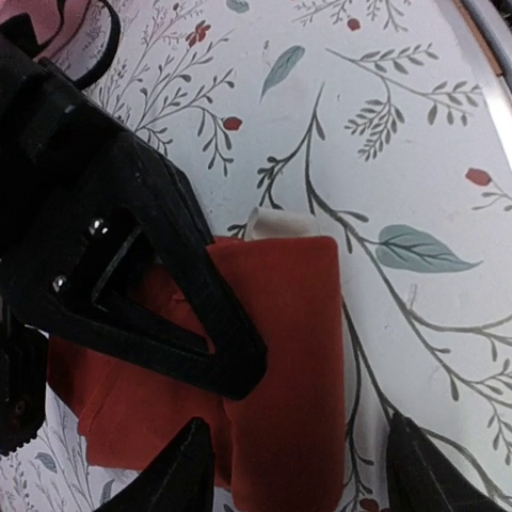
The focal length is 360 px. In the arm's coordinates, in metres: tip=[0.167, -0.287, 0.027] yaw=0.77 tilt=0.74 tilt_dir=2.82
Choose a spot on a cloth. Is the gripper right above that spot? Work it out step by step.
Cloth: at (278, 437)
Where the gripper would land: (305, 431)
Error right in the picture ≈ -0.008 m
Error up in the picture ≈ -0.003 m
Picture right, in the arm's axes = (cos(yaw), sin(yaw)) = (cos(0.77), sin(0.77)) = (0.718, 0.696)
Picture up, in the arm's axes = (-sin(yaw), cos(yaw)) = (-0.696, 0.718)
Move = error right · picture right + error up · picture up = -0.008 · (0.718, 0.696) + (-0.003) · (-0.696, 0.718) = (-0.004, -0.008) m
Target = tip + move = (0.167, -0.287) + (-0.004, -0.008) = (0.163, -0.295) m
Distance to move = √((-0.004)² + (-0.008)²) = 0.009 m
Lined up (within 0.02 m)? 0.009 < 0.02, so yes
